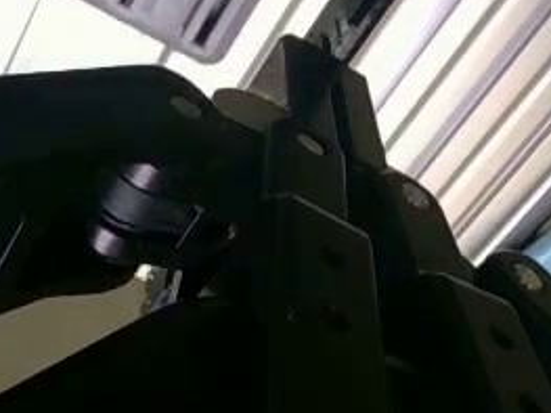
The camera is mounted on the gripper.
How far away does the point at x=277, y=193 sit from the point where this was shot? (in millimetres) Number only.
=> 100
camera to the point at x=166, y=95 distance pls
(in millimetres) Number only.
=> 111
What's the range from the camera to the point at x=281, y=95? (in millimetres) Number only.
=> 138
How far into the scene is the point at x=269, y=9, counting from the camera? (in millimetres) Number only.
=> 373
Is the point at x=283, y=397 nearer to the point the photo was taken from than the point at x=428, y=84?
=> yep
